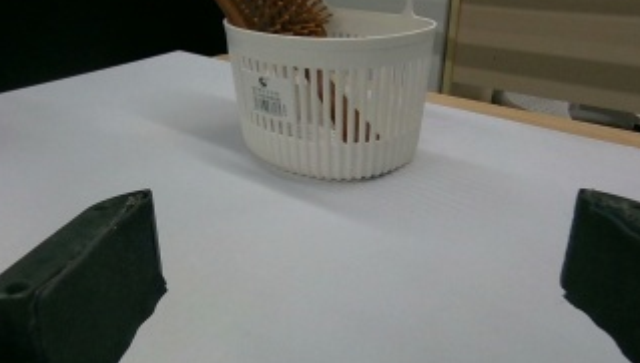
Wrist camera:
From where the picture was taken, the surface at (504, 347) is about 0.185 meters away.
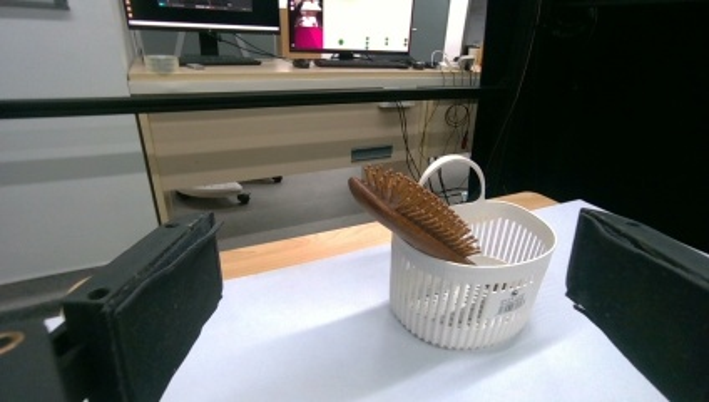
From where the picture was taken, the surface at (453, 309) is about 0.315 meters away.
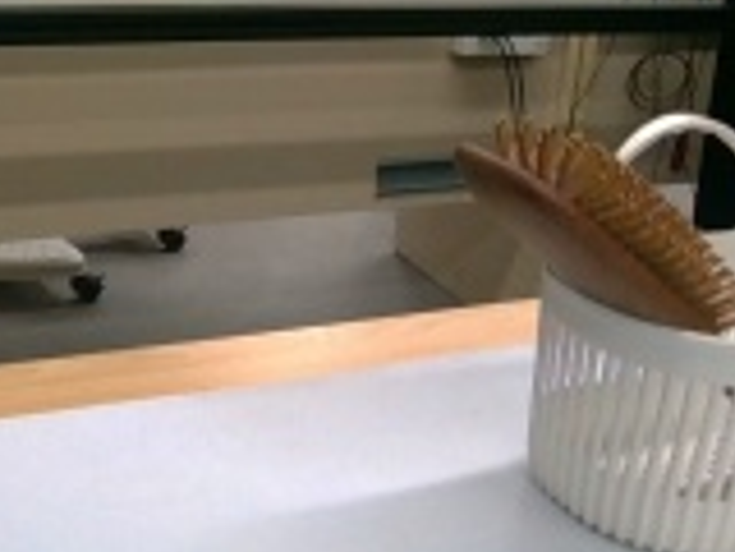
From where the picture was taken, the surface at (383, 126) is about 1.689 meters away.
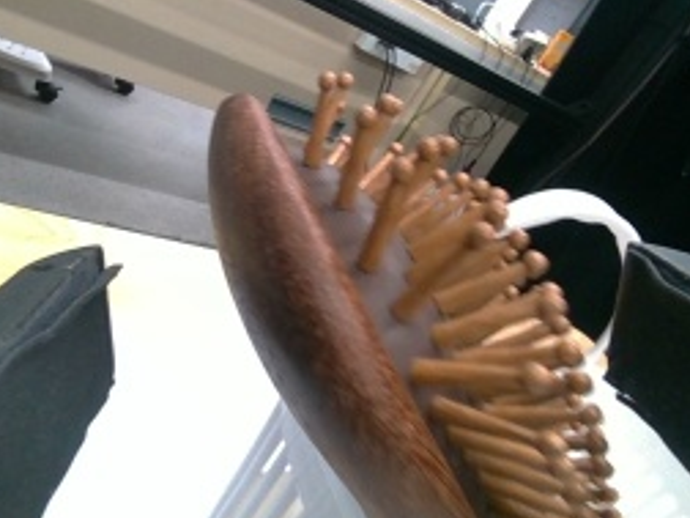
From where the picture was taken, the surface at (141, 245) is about 0.344 meters away.
